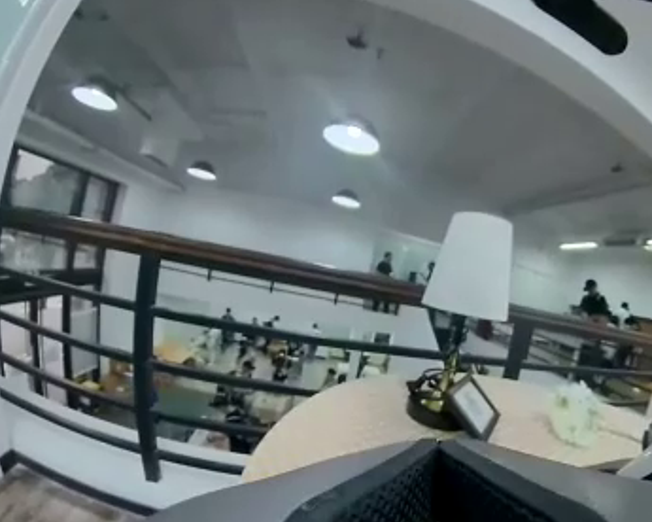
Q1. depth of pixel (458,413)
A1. 36 cm

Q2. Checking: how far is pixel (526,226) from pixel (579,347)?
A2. 268 cm

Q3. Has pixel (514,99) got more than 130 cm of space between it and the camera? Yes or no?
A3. yes

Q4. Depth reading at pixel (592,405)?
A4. 33 cm

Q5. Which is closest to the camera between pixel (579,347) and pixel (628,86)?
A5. pixel (628,86)

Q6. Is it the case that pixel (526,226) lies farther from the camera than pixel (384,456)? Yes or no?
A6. yes

